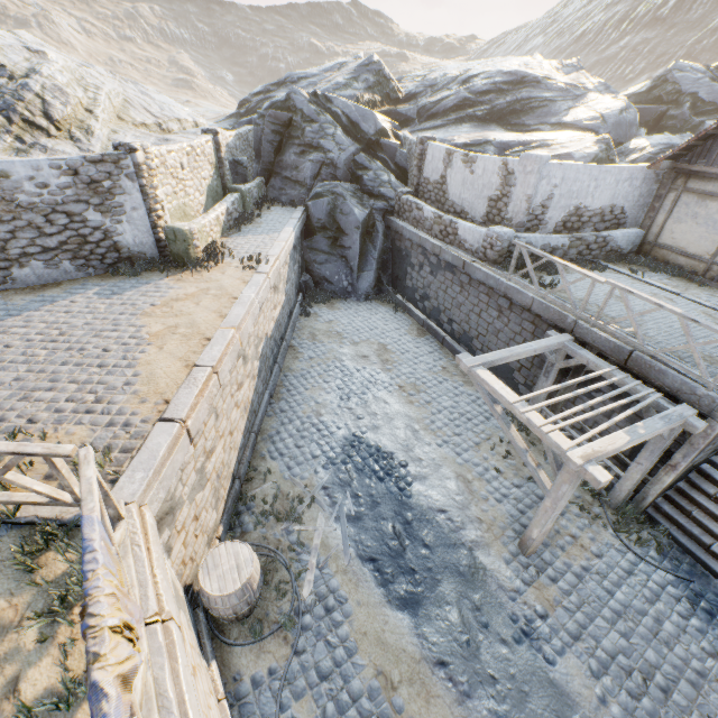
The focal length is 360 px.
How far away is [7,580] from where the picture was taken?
3.88 meters

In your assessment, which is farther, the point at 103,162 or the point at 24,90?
the point at 24,90

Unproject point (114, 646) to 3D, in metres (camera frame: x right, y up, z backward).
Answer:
(-1.72, -2.02, -2.53)

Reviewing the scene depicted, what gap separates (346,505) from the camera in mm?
8328

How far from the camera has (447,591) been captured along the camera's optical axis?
6.93 meters

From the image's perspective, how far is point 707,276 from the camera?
11.4 meters

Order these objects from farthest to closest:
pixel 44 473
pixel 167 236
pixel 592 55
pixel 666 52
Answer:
pixel 592 55, pixel 666 52, pixel 167 236, pixel 44 473

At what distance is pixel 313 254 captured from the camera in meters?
16.5

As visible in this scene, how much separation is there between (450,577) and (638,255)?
1256cm

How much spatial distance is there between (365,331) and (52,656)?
486 inches

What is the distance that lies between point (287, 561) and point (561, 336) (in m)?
8.10

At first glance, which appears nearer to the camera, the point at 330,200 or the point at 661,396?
the point at 661,396

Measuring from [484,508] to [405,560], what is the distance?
2.30 m

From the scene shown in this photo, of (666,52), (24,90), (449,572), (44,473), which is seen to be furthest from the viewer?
(666,52)

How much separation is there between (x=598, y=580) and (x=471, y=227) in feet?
34.1

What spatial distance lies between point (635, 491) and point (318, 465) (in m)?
7.58

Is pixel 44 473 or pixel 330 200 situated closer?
pixel 44 473

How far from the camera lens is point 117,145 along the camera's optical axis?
30.7 feet

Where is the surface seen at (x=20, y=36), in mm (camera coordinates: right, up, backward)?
(-17578, 16761, -18656)

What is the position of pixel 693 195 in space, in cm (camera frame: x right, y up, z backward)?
(1048, 511, -1123)

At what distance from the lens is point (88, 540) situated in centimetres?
306

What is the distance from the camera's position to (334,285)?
16.9m

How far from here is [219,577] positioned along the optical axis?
5.99 m
